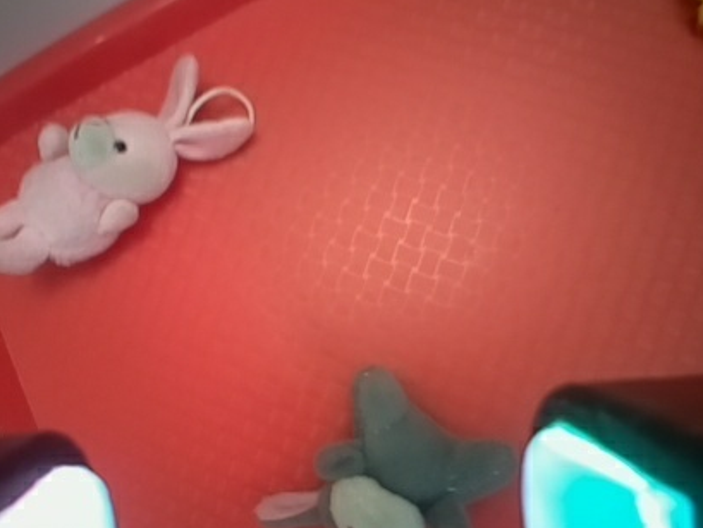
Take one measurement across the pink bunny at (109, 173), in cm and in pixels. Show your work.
True size ≈ 3.7 cm
Edges: (73, 126), (138, 211)
Apparent size = √((138 - 73)² + (211 - 126)²) = 107 px
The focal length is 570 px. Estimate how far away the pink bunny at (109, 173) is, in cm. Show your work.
Depth = focal length · true size / apparent size = 570 · 3.7 / 107 = 19.7 cm
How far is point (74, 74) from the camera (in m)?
0.228
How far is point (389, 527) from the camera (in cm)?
17.2
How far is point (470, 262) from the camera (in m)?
0.210
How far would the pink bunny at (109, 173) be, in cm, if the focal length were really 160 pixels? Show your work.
Depth = focal length · true size / apparent size = 160 · 3.7 / 107 = 5.5 cm
